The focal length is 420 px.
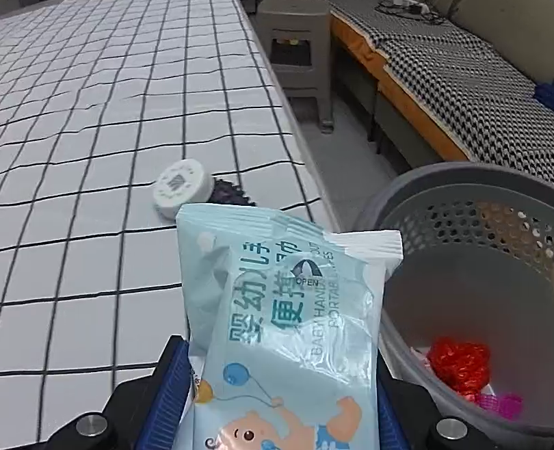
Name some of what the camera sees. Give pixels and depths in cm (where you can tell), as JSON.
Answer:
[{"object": "white round lid", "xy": [182, 187], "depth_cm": 25.4}, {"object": "dark clip", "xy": [230, 193]}]

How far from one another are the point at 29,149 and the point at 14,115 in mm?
95

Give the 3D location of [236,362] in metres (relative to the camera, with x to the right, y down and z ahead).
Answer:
(-0.010, 0.032, 0.095)

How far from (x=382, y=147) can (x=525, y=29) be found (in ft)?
2.503

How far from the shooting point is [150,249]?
0.796ft

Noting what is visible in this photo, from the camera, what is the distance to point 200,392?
9.2cm

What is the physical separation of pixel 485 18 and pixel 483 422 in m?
1.779

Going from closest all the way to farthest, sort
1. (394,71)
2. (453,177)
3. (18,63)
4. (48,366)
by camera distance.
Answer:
1. (48,366)
2. (453,177)
3. (18,63)
4. (394,71)

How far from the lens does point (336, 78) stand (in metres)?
1.831

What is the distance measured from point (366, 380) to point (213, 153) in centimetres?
25.0

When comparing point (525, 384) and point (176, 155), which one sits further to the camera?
point (525, 384)

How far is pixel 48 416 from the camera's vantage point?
0.163m

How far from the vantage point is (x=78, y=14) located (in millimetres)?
690

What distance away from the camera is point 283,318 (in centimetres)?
9.9

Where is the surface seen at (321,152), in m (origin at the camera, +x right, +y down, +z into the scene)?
(0.172, -0.282, 1.620)

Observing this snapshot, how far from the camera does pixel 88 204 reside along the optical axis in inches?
10.68

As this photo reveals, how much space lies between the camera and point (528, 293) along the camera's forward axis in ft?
1.258

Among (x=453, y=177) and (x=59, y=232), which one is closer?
(x=59, y=232)
